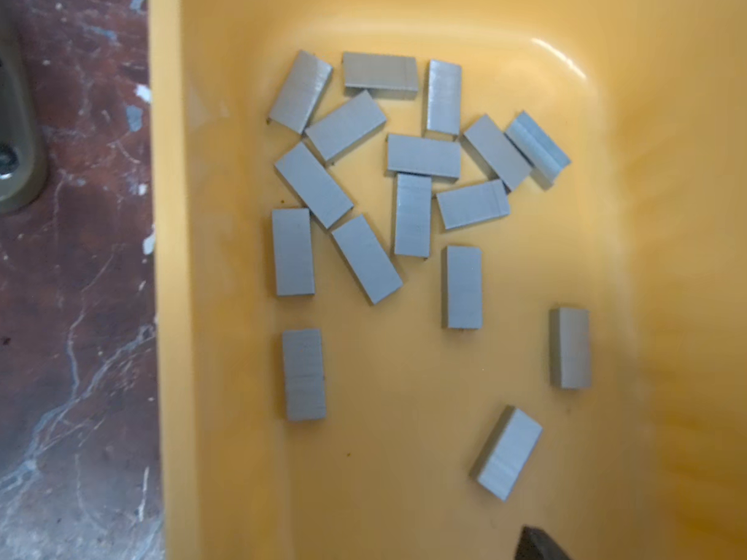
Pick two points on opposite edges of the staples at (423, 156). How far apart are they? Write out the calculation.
True size ~ 2.6 cm
Edge pixels: (388, 152), (460, 161)
Size in the image = sqrt((460 - 388)**2 + (161 - 152)**2) = 73 px
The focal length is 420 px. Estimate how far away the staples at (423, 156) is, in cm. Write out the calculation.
Distance = focal length * true size / size in the image = 420 * 2.6 / 73 = 15.0 cm
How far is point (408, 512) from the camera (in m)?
0.14
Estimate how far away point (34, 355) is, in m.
0.13
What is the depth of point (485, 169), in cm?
15.3
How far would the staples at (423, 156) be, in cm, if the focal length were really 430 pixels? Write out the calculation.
Distance = focal length * true size / size in the image = 430 * 2.6 / 73 = 15.3 cm
